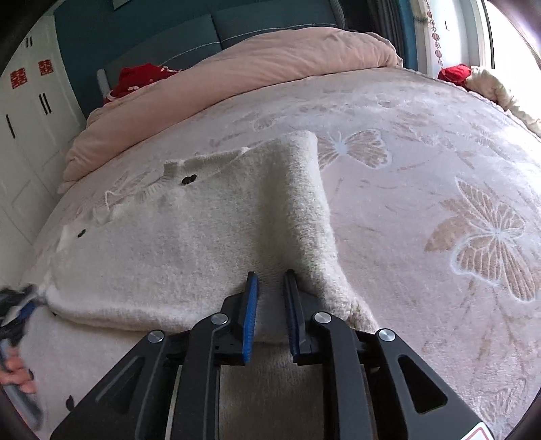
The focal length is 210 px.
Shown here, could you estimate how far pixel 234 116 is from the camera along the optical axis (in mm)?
416

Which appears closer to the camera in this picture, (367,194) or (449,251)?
(449,251)

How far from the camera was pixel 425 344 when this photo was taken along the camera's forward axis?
76mm

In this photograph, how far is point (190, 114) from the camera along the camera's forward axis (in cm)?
59.2

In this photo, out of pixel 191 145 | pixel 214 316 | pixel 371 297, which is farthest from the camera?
pixel 191 145

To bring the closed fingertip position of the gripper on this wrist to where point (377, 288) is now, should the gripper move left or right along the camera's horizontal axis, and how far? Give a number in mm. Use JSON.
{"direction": "right", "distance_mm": 61}

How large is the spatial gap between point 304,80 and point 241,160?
63.6 cm

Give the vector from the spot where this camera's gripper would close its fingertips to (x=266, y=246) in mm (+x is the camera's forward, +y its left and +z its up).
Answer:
(13, 4, 23)

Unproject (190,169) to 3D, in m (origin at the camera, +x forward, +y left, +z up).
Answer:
(0.249, 0.105, 0.075)

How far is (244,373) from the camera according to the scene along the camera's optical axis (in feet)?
0.302

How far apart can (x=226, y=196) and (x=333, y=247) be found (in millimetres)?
114

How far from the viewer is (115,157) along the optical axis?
556mm

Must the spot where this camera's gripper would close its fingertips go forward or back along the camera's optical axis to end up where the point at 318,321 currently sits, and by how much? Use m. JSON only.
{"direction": "back", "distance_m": 0.054}

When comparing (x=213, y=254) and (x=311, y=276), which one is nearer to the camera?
(x=311, y=276)

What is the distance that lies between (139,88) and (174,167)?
0.970 m

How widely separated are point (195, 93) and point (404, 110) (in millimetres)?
615

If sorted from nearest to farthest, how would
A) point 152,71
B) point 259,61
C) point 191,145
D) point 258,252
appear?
point 258,252 < point 191,145 < point 259,61 < point 152,71

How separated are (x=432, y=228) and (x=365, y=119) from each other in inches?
9.05

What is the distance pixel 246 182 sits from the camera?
7.46 inches

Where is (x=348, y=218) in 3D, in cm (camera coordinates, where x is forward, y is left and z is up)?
(15.0, -5.8, 0.7)

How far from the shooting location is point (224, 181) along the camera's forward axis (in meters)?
0.204

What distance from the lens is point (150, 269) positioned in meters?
0.157

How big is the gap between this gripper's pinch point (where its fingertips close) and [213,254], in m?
0.053

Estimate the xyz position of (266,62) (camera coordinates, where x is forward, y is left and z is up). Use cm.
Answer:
(60.1, 1.6, 60.9)

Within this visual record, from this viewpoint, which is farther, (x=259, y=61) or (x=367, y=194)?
(x=259, y=61)

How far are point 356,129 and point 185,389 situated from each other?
12.31 inches

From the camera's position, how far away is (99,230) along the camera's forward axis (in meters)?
0.231
